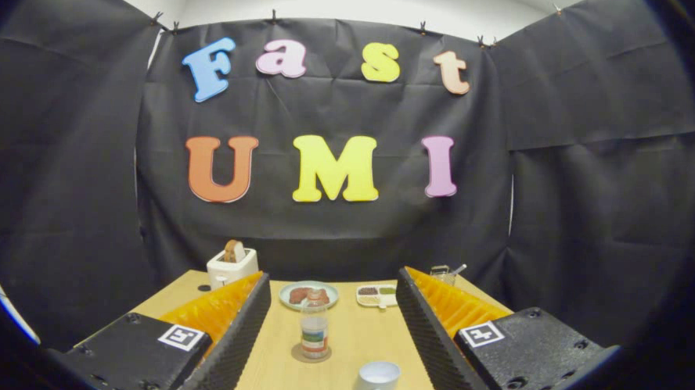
What depth would a depth sensor at the camera report for the round plate? Report lengths in cm. Tell me briefly.
The camera is 73.1 cm from the round plate.
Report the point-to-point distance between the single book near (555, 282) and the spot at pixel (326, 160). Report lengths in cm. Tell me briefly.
This photo doesn't show any single book.
Point to a small white divided tray, then give the depth in cm.
(376, 295), 81.6 cm
